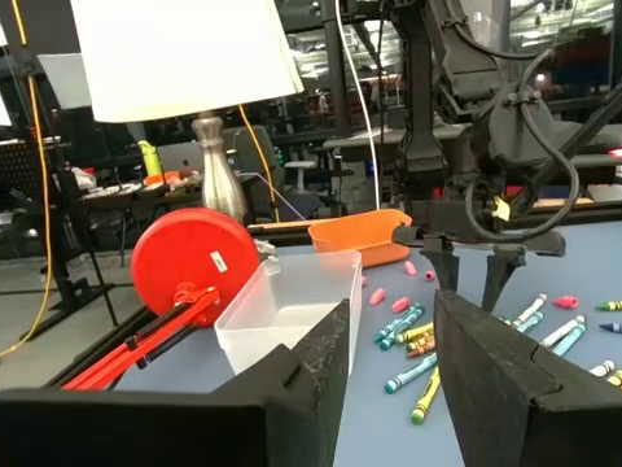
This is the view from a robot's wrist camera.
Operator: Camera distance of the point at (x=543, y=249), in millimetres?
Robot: ~384 millimetres.
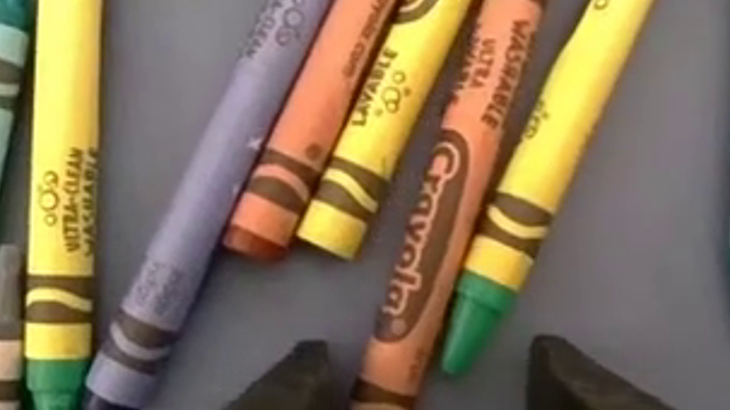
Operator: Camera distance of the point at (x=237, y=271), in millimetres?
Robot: ~110 millimetres.
